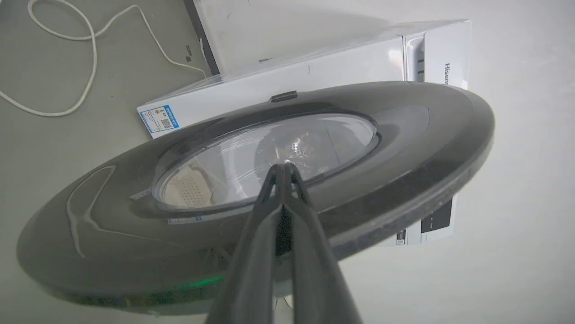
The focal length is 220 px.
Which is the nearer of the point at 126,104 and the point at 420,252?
the point at 126,104

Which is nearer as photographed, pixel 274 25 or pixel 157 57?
pixel 157 57

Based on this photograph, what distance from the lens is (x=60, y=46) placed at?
1.562 feet

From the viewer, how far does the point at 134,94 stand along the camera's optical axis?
643 millimetres

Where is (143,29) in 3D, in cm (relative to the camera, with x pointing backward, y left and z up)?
(-69.6, 47.1, 41.9)

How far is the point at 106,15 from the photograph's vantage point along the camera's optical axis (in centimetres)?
58.4

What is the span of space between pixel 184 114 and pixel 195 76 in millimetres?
351

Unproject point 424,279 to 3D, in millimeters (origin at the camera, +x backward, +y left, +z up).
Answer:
(-1302, -835, -743)

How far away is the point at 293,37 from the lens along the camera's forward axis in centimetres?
97.2

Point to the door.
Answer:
(404, 134)

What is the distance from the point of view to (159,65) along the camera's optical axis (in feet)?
2.441

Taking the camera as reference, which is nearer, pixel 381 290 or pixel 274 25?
pixel 274 25

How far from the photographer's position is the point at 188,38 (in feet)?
2.938

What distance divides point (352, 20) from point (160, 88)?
79.2cm

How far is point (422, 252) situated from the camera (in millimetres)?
1244

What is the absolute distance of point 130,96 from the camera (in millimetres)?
629

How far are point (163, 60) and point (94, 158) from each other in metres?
0.420

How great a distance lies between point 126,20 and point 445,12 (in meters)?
1.115

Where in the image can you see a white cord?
(94, 57)
